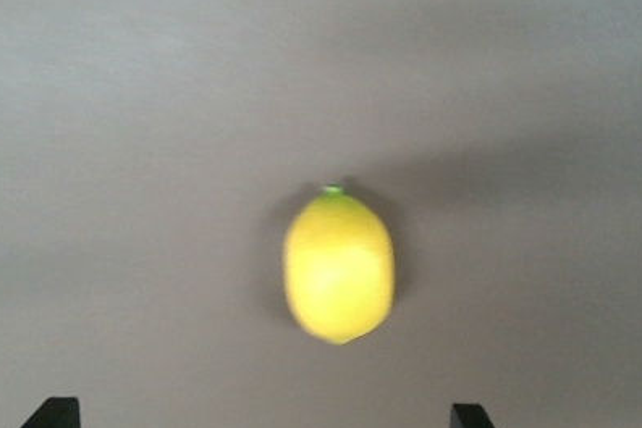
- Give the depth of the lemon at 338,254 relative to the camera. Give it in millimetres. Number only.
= 347
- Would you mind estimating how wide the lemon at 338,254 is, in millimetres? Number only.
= 64
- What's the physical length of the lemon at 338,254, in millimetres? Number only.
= 93
